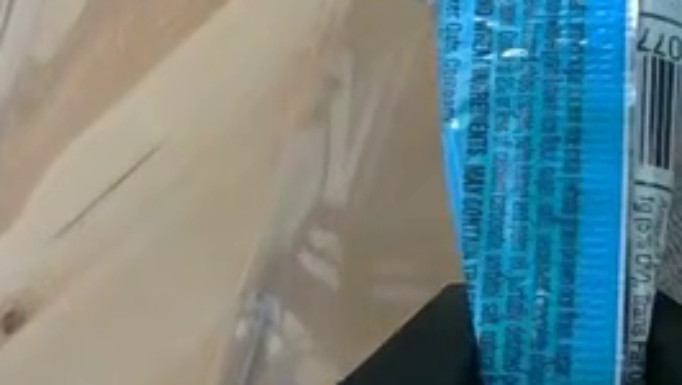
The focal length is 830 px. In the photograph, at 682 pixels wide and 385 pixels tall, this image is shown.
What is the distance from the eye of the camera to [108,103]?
0.176 metres

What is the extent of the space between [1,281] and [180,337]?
0.134ft

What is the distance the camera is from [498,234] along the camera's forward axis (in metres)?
0.085

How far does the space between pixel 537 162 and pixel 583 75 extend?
0.010 m

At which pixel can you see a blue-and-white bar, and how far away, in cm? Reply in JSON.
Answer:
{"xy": [547, 155], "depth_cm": 8.4}

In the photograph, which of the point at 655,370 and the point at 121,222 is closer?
the point at 655,370

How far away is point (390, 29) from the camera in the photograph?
0.158 meters

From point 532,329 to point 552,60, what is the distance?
0.092 ft

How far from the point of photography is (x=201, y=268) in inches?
6.71

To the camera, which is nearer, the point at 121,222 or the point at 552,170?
the point at 552,170

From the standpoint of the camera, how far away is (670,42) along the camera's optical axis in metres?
0.084

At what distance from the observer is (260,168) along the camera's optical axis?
0.546 ft

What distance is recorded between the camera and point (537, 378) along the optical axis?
83mm

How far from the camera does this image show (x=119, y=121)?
6.91 inches

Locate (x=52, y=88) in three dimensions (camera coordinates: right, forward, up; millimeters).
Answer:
(-57, 180, 21)

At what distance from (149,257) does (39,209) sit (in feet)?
0.085

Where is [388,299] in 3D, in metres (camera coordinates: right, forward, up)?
(0.010, 0.158, -0.020)

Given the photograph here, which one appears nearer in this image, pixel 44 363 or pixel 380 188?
pixel 380 188
